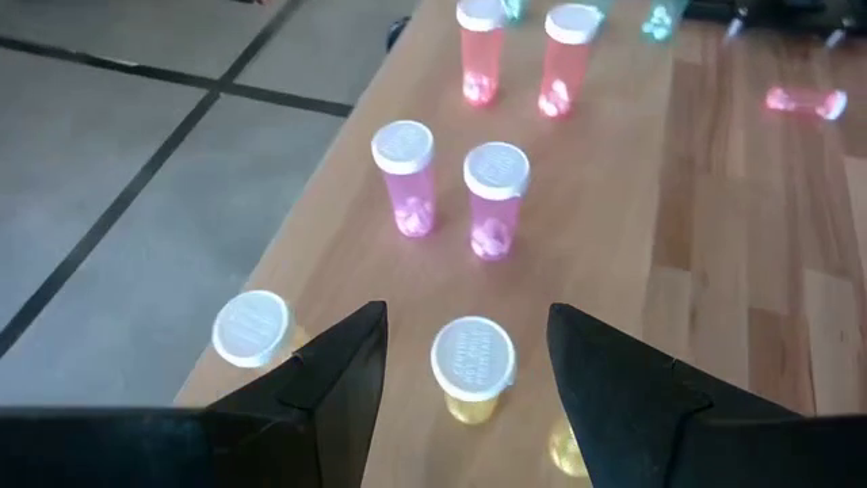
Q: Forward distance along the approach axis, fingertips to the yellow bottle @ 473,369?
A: Still 0.7 in.
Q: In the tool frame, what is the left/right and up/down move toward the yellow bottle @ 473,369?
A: You'd move 0.1 in to the right and 1.0 in down.
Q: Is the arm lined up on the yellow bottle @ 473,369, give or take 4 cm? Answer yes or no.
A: Yes
